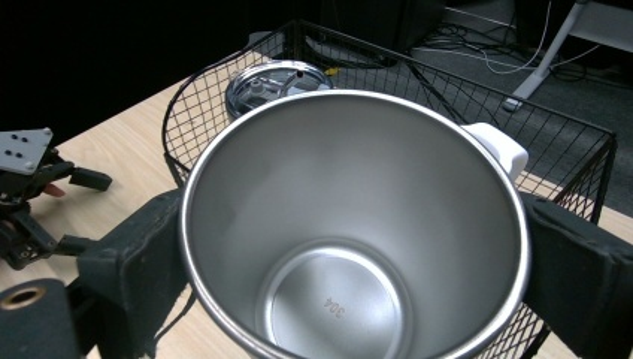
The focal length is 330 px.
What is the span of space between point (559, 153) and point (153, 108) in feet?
4.969

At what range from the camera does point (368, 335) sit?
102 millimetres

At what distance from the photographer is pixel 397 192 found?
0.107 meters

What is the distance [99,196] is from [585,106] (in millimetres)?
2001

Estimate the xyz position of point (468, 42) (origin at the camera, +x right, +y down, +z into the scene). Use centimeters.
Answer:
(92.1, -82.6, 195.4)

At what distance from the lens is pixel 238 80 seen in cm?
26.4

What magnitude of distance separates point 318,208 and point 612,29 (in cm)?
198.1

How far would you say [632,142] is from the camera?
4.588ft

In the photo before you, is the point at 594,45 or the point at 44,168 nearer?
the point at 44,168

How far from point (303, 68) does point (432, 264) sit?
8.61 inches

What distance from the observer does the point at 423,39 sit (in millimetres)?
1933

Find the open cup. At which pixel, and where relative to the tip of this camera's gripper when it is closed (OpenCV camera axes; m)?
(351, 225), offset (0.004, 0.010, 0.005)

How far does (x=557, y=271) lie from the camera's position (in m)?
0.068

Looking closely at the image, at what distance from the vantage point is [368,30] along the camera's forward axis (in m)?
1.696

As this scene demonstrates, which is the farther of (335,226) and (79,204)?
(79,204)

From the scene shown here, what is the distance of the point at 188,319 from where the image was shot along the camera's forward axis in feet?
1.010

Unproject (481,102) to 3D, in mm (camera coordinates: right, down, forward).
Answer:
(803, -372, 1568)

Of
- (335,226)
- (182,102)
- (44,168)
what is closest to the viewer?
(335,226)
